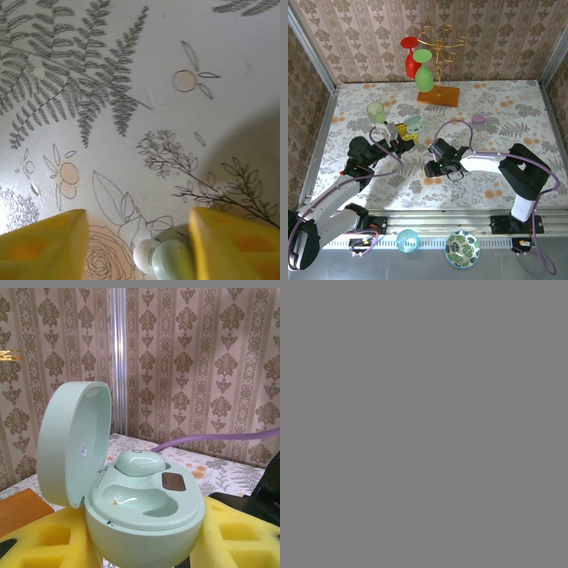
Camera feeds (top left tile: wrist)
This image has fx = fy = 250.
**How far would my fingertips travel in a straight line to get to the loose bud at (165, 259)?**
1.8 centimeters

